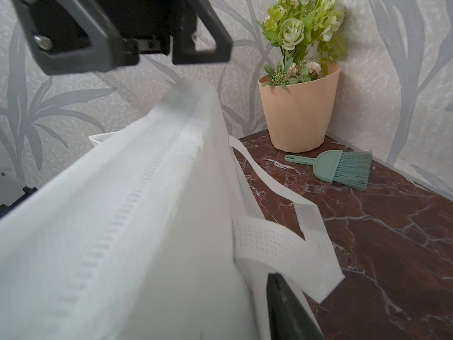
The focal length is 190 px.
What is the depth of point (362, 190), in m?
0.393
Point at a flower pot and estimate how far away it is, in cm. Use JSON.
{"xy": [298, 112], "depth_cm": 46.1}
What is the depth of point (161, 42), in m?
0.191
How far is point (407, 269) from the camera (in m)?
0.268
